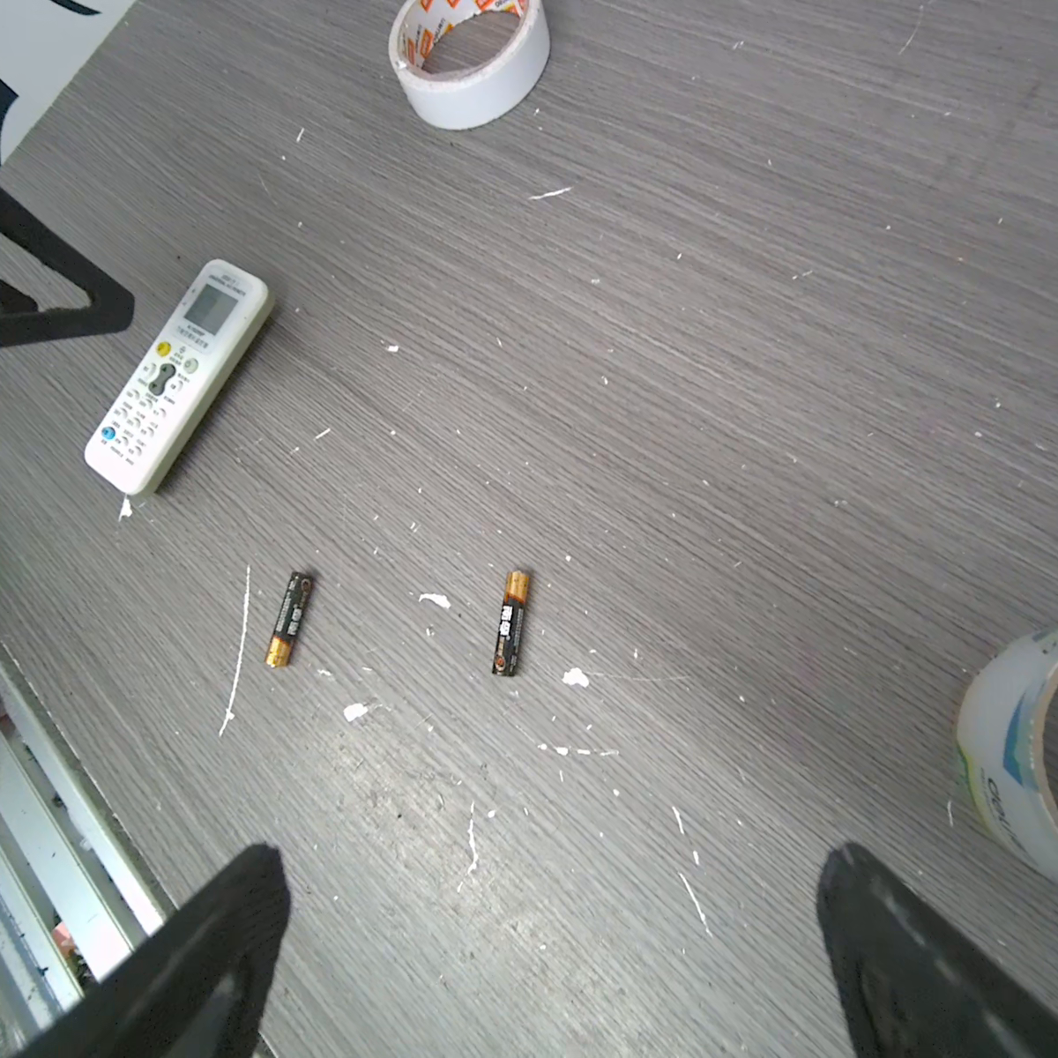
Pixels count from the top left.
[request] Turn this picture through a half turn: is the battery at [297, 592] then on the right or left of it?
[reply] right
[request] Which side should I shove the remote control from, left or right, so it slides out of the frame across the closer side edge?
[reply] right
